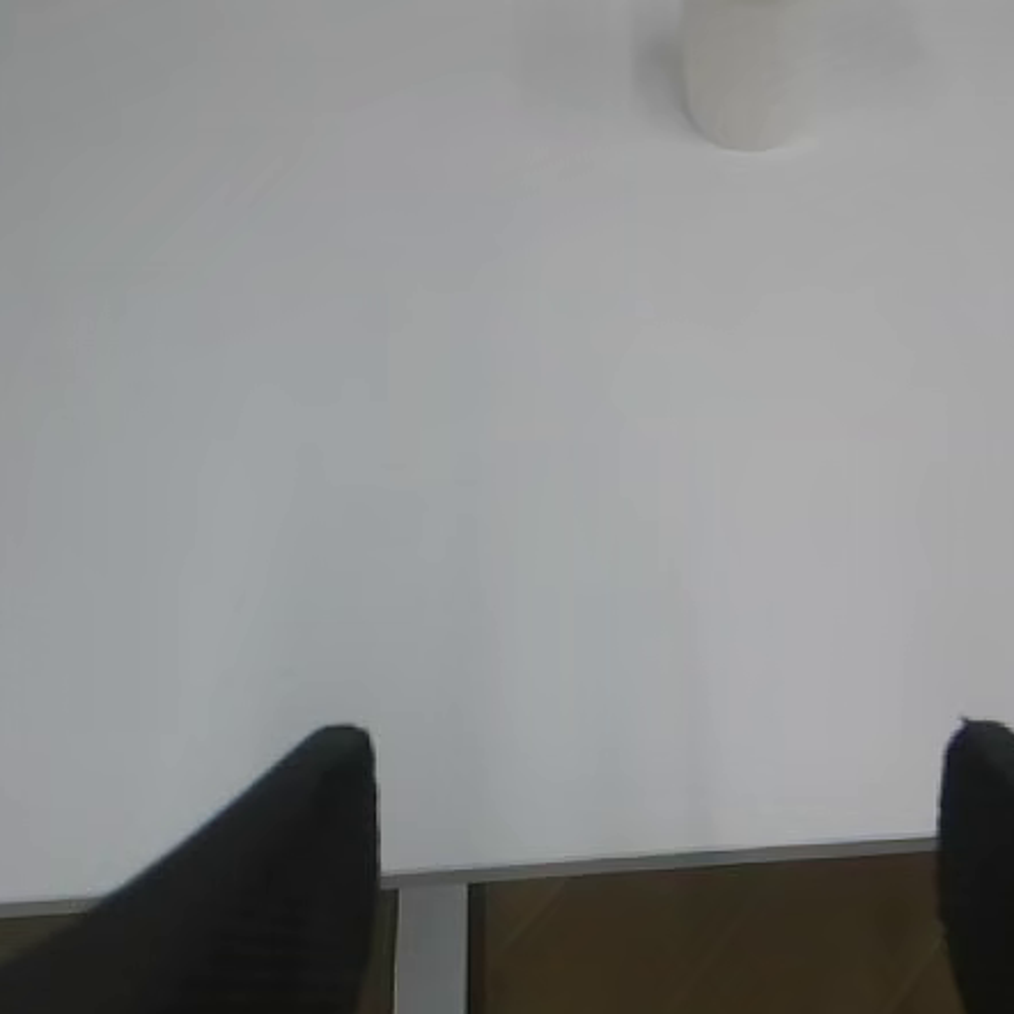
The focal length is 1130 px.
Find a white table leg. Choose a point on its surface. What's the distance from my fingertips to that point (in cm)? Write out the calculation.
Where the fingertips would meet: pixel (659, 810), depth ≈ 12.0 cm
White table leg: pixel (430, 992), depth ≈ 102.5 cm
Forward = object depth - fingertip depth = 102.5 - 12.0 = 90.5 cm
Right of the fingertips ≈ -19.0 cm
Down from the fingertips ≈ 40.1 cm
Straight-line distance = sqrt(forward^2 + right^2 + down^2) = sqrt(90.5^2 + (-19.0)^2 + 40.1^2) = 100.8 cm
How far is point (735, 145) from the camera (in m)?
0.495
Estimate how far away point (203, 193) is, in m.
0.492
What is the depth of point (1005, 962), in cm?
10.1
